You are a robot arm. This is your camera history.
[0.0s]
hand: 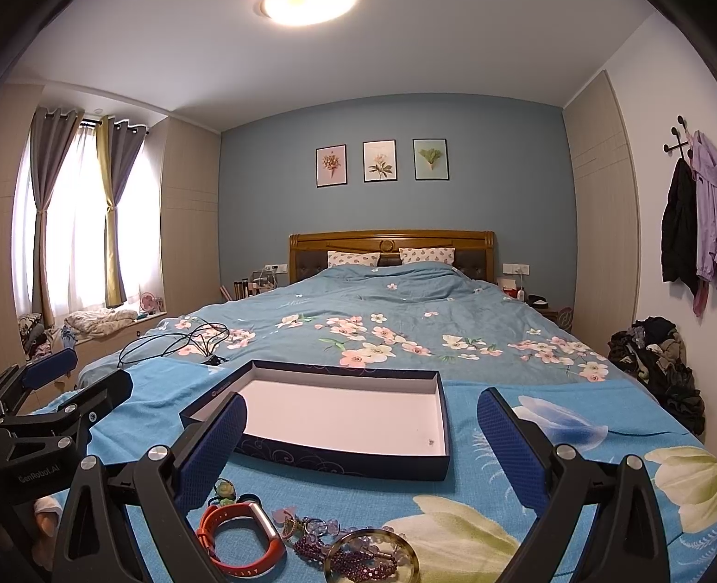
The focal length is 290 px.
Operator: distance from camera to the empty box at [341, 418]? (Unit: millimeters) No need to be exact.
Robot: 327 mm.
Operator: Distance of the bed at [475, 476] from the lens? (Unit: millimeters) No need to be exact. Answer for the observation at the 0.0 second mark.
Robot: 209 mm.
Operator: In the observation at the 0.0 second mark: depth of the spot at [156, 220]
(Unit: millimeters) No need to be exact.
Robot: 2049 mm.
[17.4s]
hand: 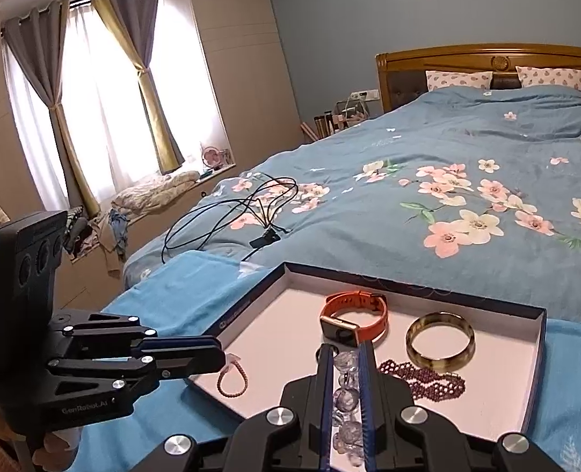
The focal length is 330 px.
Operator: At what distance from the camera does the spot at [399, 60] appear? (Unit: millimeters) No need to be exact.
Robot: 2034 mm.
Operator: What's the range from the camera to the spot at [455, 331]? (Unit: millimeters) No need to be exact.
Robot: 264 mm.
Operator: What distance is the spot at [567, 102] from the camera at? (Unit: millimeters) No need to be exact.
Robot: 1126 mm.
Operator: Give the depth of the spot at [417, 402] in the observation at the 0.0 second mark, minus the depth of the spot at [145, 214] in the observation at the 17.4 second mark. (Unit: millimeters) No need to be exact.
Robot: -1766 mm.
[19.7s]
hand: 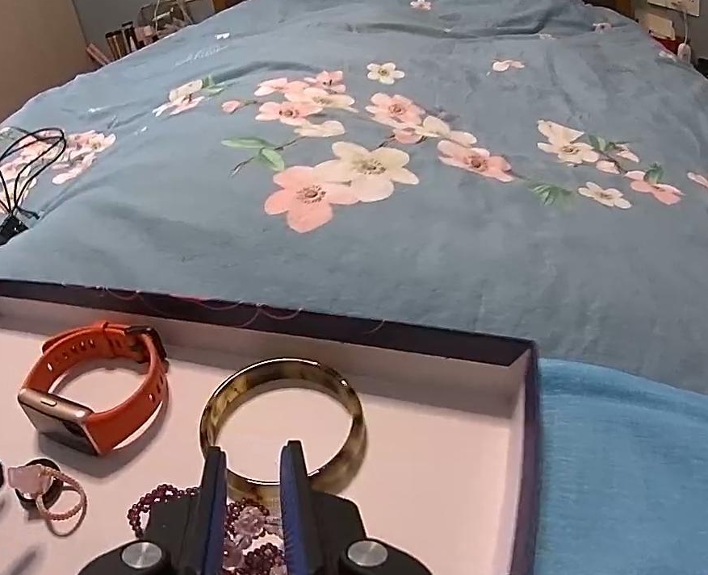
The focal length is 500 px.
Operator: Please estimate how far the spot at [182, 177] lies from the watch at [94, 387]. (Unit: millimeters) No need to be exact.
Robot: 302 mm.
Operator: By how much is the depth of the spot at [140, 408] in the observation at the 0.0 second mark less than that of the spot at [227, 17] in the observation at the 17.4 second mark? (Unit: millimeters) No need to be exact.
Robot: 1983 mm.
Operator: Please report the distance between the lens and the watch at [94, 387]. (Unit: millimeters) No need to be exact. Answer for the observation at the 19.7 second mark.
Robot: 202 mm.
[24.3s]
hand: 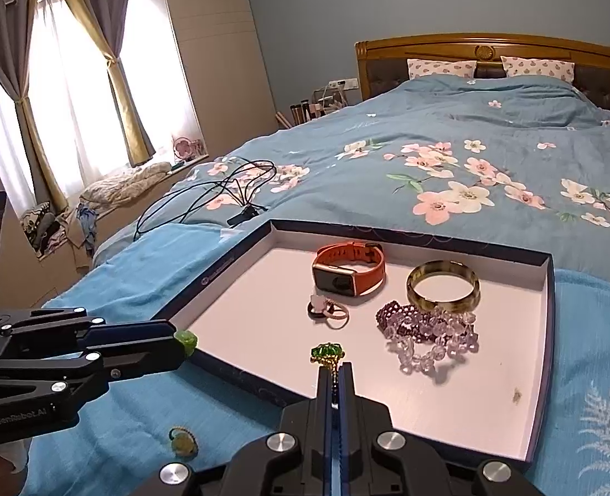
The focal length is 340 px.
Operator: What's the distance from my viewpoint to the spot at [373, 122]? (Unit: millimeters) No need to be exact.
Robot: 1101 mm.
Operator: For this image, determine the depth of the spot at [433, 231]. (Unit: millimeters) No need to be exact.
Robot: 475 mm.
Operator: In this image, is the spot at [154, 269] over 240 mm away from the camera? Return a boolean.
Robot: True
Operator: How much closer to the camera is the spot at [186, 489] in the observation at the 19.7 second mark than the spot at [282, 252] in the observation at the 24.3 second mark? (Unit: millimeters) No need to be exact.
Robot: 221 mm.
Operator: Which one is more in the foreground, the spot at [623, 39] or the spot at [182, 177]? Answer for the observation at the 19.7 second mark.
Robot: The spot at [182, 177].
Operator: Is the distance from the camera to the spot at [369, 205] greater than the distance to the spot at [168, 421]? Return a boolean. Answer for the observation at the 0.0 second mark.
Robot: True
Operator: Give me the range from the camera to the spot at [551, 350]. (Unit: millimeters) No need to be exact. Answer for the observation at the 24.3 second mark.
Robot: 155 mm.
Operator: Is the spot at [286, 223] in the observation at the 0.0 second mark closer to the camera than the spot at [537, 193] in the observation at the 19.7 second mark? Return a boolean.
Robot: False
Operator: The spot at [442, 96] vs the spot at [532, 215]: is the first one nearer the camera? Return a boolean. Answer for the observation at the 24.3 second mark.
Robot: False
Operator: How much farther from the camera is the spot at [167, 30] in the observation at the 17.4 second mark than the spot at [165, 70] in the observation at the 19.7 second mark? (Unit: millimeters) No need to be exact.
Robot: 1273 mm.
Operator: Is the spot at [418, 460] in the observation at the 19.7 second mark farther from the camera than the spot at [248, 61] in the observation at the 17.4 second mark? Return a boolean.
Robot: False
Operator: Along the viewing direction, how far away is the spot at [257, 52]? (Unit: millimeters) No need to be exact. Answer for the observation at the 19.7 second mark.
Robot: 827 mm.
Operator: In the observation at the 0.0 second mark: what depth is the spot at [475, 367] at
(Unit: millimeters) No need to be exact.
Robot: 625 mm.
